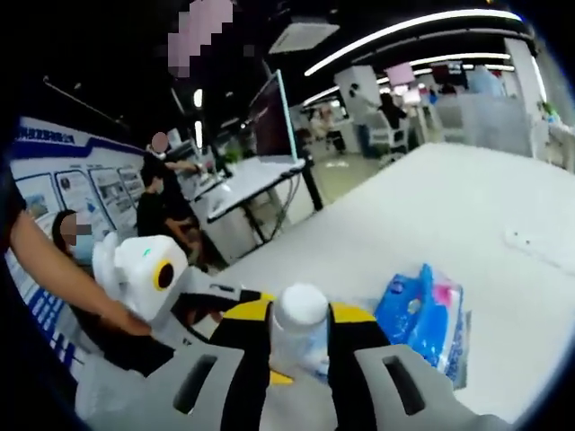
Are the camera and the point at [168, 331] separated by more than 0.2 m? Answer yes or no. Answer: no
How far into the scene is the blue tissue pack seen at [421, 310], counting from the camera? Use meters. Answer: roughly 0.15 m
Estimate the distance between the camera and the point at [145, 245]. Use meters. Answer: roughly 0.11 m
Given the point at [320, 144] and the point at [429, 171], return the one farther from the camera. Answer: the point at [320, 144]
